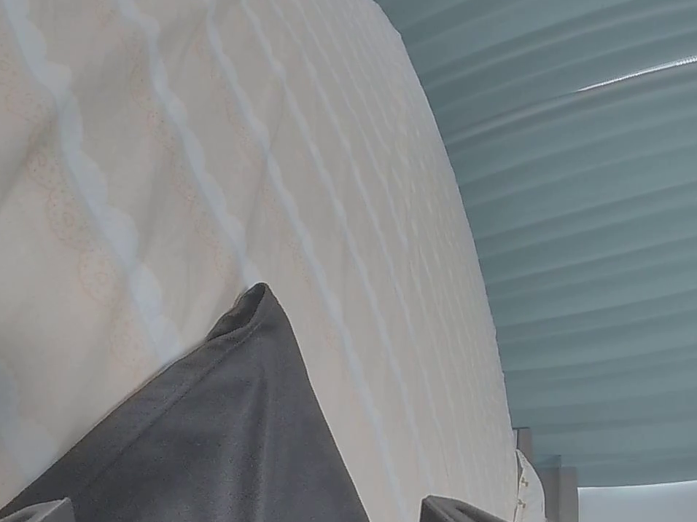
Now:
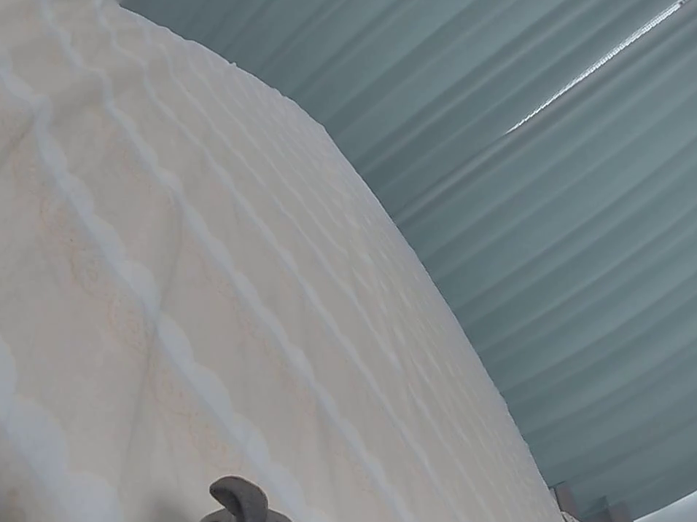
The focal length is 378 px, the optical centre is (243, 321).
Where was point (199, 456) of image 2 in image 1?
[280, 233]
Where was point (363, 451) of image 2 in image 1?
[365, 281]
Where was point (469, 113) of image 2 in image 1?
[542, 61]
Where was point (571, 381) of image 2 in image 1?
[560, 339]
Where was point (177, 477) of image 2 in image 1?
[267, 242]
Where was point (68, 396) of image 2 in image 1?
[227, 179]
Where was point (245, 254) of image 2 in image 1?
[317, 131]
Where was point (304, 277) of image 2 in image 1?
[352, 159]
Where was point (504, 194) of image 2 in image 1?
[552, 148]
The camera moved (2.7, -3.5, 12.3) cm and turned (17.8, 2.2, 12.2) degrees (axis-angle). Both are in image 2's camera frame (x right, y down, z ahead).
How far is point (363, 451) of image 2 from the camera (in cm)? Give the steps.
Match in image 1: (365, 281)
Lens distortion: too large to triangulate
Depth by eye ≈ 22.7 cm
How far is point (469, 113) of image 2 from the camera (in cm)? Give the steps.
Match in image 1: (542, 61)
Lens distortion: too large to triangulate
Depth by eye ≈ 103.3 cm
